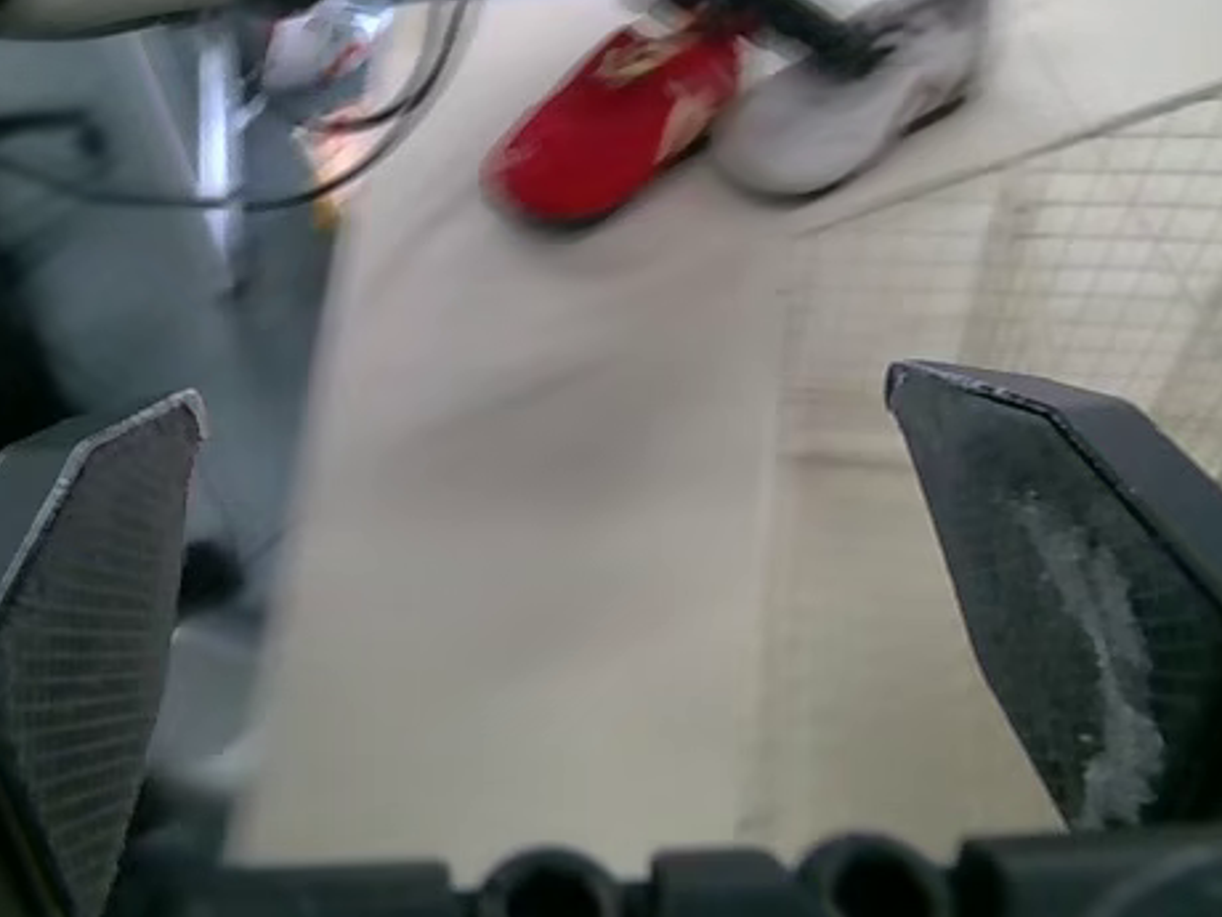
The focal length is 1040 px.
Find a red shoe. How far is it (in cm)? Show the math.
Pixel: (641, 104)
Edges: (522, 215), (715, 33)
Apparent size = √((715 - 522)² + (215 - 33)²) = 265 px
Real size ≈ 13.4 cm
Distance from the camera = focal length · real size / apparent size = 1040 · 13.4 / 265 = 52.6 cm
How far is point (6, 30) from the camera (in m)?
0.343
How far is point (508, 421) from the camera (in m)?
0.450
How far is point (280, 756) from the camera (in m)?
0.365
